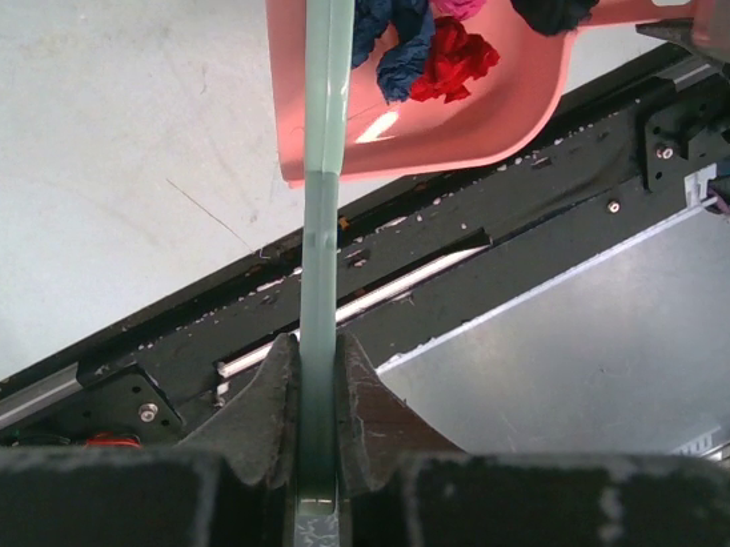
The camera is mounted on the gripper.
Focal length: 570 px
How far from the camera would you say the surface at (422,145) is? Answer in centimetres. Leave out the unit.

27.9

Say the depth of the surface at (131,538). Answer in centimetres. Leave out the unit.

3.1

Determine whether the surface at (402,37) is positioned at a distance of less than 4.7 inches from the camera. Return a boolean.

false

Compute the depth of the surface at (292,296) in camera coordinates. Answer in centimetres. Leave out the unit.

41.9

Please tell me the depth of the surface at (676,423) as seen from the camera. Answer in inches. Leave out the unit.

26.4

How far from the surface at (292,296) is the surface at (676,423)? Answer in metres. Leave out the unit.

0.502

